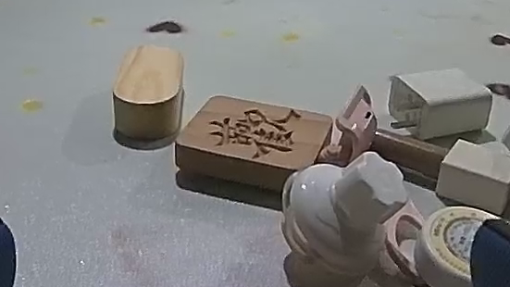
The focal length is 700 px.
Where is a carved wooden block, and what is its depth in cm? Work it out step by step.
Pixel: (252, 141)
Endpoints: (179, 132), (318, 157)
Apparent size = sqrt((318 - 179)^2 + (157 - 132)^2) = 141 px
True size ≈ 7.5 cm
Depth = focal length * true size / apparent size = 700 * 7.5 / 141 = 37.2 cm
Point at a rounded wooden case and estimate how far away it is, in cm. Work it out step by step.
Pixel: (148, 97)
Endpoints: (113, 94), (183, 94)
Apparent size = 183 - 113 = 70 px
True size ≈ 4.1 cm
Depth = focal length * true size / apparent size = 700 * 4.1 / 70 = 41.0 cm
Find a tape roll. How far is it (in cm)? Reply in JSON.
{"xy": [449, 245], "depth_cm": 28.8}
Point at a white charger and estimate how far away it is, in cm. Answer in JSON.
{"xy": [440, 104], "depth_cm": 40.1}
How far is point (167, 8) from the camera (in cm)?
60.1
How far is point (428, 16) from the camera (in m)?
0.614
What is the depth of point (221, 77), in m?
0.481
